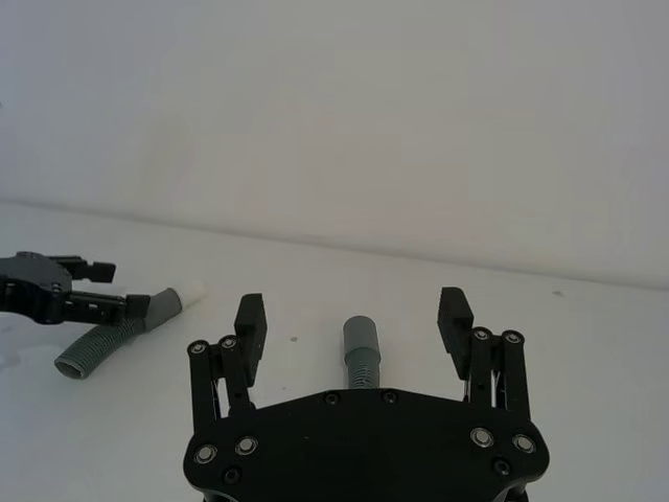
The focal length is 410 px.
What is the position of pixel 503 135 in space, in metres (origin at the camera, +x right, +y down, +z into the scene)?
(0.157, -0.108, 0.383)

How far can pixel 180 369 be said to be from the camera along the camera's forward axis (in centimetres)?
32.6

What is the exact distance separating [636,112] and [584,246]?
5.33 inches

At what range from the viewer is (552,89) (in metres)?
0.35

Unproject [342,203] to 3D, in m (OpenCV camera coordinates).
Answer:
(0.007, -0.053, 0.466)

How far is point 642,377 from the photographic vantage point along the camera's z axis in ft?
1.07

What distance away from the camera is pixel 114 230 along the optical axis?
0.53 m

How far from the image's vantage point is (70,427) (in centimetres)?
28.1

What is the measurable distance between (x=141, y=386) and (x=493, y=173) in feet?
1.20

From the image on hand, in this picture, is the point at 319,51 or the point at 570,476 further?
the point at 319,51

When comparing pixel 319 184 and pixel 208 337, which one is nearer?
pixel 208 337

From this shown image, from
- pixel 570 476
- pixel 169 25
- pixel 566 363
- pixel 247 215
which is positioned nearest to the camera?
pixel 570 476

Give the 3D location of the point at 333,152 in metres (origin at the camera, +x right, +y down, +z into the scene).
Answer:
(-0.003, -0.104, 0.435)

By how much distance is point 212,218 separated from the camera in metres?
0.53

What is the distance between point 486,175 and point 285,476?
0.37 metres

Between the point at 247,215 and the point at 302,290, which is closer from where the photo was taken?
the point at 302,290

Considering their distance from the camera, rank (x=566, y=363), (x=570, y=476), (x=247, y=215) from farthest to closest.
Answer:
(x=247, y=215)
(x=566, y=363)
(x=570, y=476)

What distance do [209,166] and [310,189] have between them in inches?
4.94

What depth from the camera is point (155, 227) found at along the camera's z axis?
53.5cm

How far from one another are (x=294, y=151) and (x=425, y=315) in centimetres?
22.1

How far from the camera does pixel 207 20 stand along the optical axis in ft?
1.30

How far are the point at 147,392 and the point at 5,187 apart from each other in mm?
471

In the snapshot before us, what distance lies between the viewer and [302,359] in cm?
34.0
